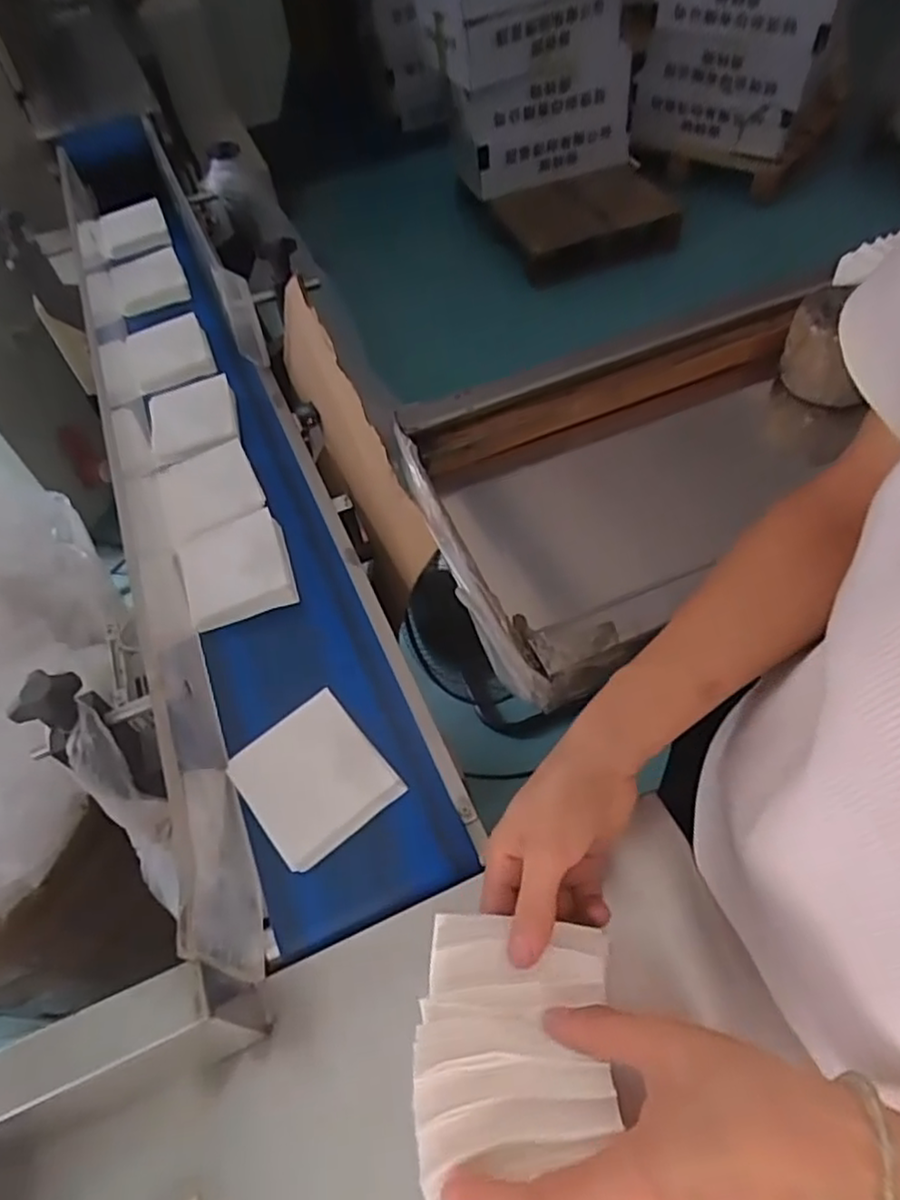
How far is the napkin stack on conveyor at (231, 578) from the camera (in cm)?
63.5
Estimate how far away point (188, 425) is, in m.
0.75
